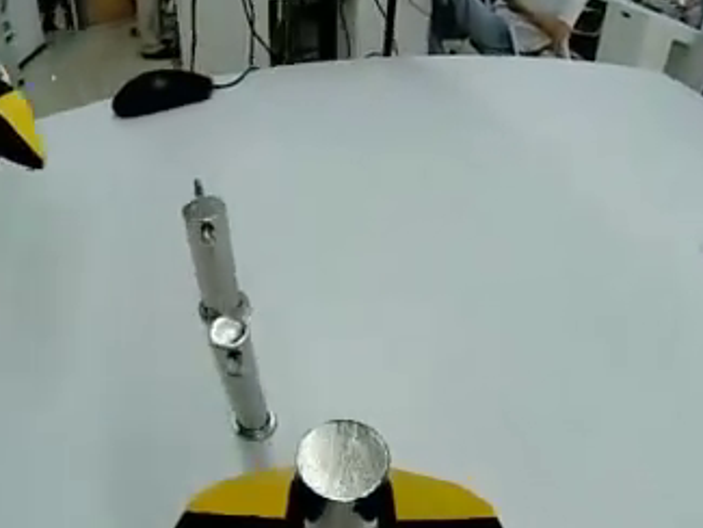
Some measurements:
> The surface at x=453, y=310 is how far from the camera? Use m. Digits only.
0.239
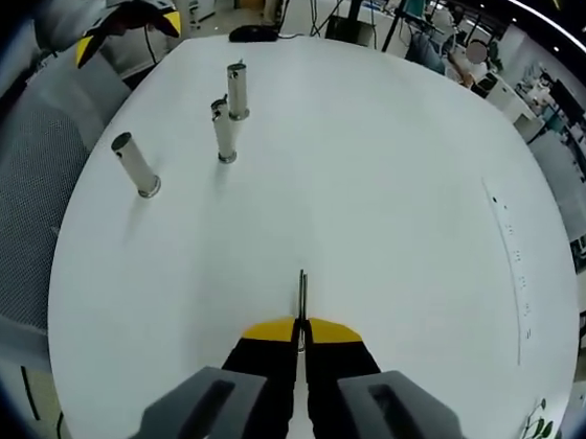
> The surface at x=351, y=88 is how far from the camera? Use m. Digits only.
0.298
